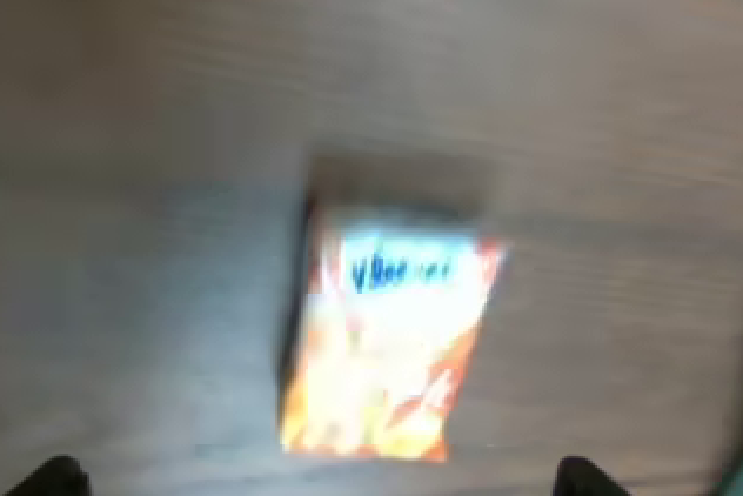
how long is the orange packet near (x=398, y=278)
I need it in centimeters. In real life, the orange packet near (x=398, y=278) is about 7.4 centimeters long.
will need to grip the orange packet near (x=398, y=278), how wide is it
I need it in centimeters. From the image, the width of the orange packet near (x=398, y=278) is estimated at 5.1 centimeters.
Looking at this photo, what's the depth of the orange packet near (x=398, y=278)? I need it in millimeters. The distance between the lens and the orange packet near (x=398, y=278) is 218 millimeters.
